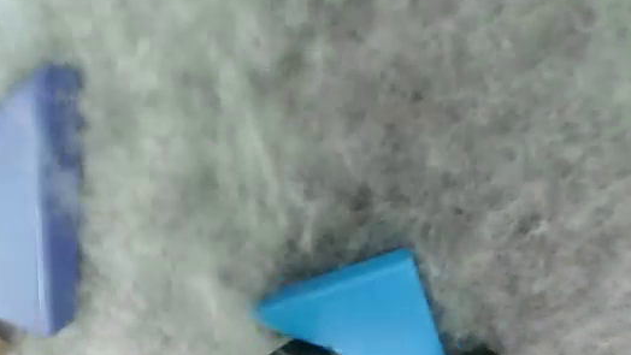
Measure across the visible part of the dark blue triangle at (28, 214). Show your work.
Real size ≈ 5.3 cm
Endpoints: (28, 78), (28, 330)
Size in pixels = 330 - 78 = 252 px
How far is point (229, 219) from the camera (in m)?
0.112
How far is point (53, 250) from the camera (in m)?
0.114
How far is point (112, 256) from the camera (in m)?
0.118
